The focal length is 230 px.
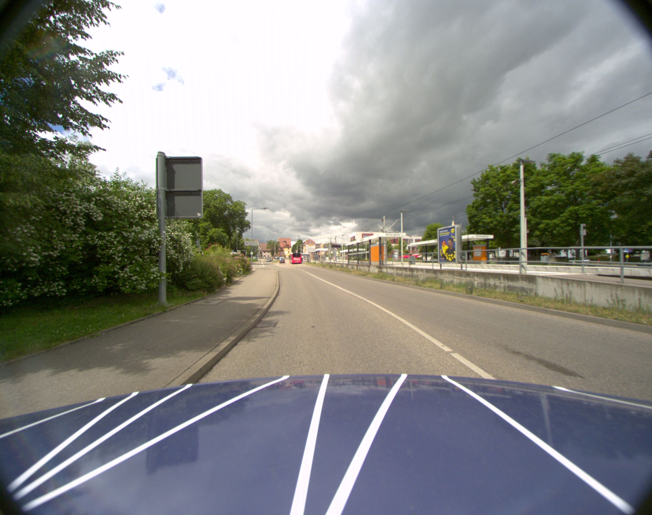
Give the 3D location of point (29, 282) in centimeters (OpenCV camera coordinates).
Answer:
(-695, 53, 535)

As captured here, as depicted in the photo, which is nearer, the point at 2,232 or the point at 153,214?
the point at 2,232

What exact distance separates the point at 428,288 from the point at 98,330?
441 inches

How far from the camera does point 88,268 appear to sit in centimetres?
673

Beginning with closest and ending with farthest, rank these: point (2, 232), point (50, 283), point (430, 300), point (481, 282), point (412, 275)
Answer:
point (2, 232) < point (50, 283) < point (430, 300) < point (481, 282) < point (412, 275)

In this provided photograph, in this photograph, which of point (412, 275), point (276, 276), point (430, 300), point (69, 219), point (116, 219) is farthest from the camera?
point (276, 276)

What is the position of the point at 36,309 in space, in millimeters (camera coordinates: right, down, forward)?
(-8070, 1374, 6343)

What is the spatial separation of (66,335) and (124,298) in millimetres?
3535

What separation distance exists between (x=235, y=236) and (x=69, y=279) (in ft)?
214

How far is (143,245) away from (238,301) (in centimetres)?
349

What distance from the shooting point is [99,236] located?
6558 mm

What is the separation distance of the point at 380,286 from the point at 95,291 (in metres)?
11.7

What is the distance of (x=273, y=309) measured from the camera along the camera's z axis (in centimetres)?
787

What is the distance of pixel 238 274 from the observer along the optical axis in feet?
56.8

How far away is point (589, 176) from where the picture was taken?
18.3 metres

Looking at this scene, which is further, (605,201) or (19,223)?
(605,201)

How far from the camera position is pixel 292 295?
35.2ft

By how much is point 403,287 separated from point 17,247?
12.8 meters

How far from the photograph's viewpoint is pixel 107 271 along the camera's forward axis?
636cm

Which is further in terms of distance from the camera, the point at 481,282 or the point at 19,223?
the point at 481,282

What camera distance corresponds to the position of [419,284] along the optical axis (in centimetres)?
1160

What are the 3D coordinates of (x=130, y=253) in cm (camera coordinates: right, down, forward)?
(-570, -18, 663)

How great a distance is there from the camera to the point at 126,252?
6.77m
